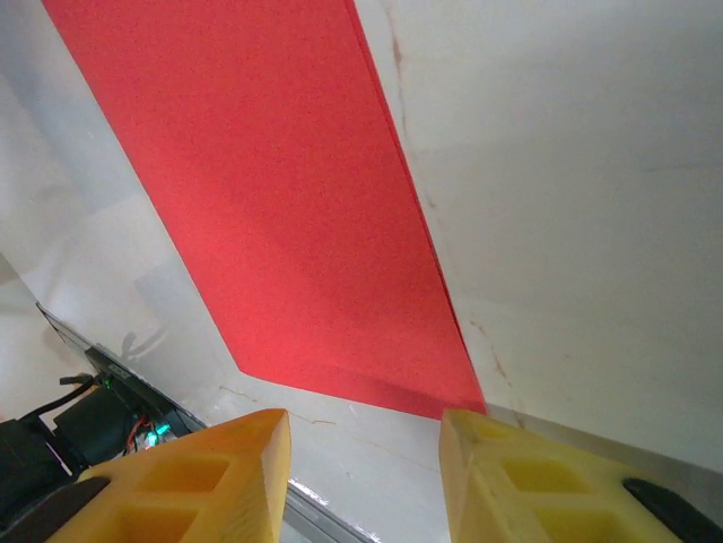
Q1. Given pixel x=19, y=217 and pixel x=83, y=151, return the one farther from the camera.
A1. pixel x=19, y=217

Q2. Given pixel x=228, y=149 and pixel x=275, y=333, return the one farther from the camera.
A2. pixel x=275, y=333

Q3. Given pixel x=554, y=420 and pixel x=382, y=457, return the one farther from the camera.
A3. pixel x=382, y=457

